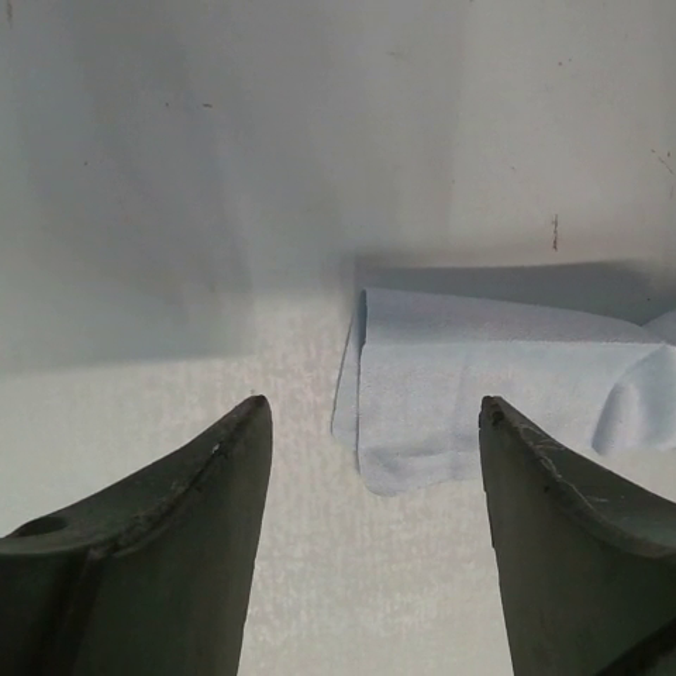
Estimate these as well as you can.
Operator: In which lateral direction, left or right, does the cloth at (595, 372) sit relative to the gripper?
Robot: Right
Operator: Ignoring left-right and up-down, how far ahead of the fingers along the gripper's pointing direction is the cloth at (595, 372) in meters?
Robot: 0.039 m
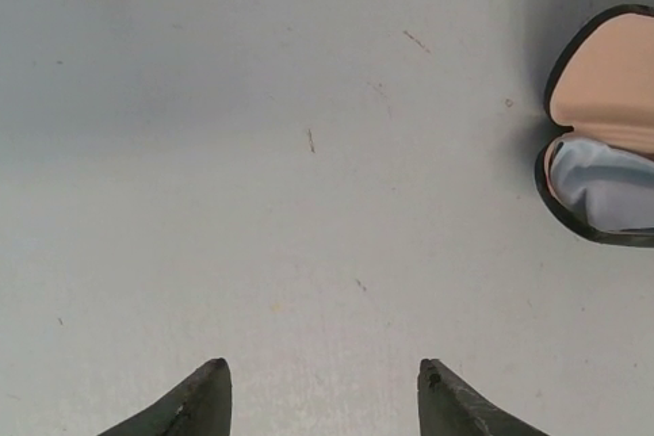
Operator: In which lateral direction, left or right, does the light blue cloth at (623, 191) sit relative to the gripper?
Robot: Right
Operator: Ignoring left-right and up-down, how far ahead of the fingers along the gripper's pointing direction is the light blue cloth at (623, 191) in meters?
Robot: 0.145 m
